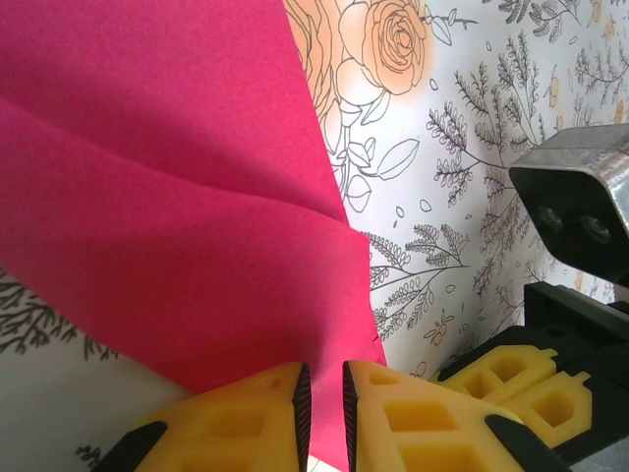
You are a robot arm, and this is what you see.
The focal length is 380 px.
Question: Work out how far the folded magenta paper sheet at pixel column 177, row 197 is from the camera's viewpoint.
A: 23.2 centimeters B: 15.4 centimeters C: 6.7 centimeters D: 10.2 centimeters
Answer: C

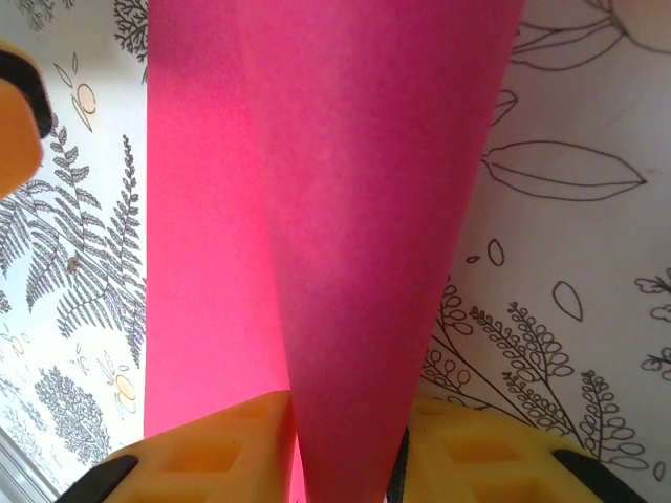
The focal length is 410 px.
Question: Work out how far the sheet at pixel column 367, row 210 is from the camera's viewpoint.
A: 5.5 centimeters B: 11.7 centimeters
Answer: A

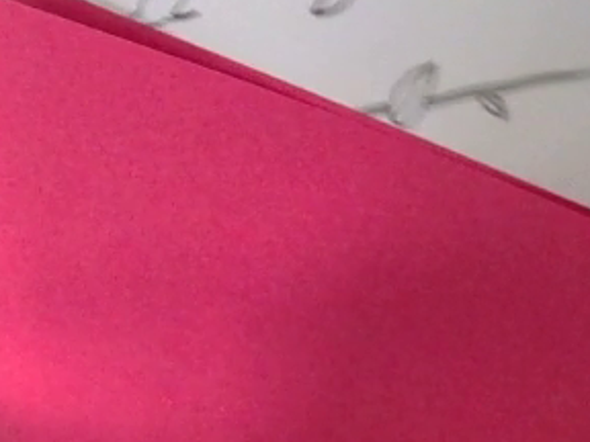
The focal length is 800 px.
Question: Work out how far the spot at pixel column 158, row 434 is from the camera's viewpoint.
A: 4.8 centimeters B: 9.6 centimeters
Answer: B

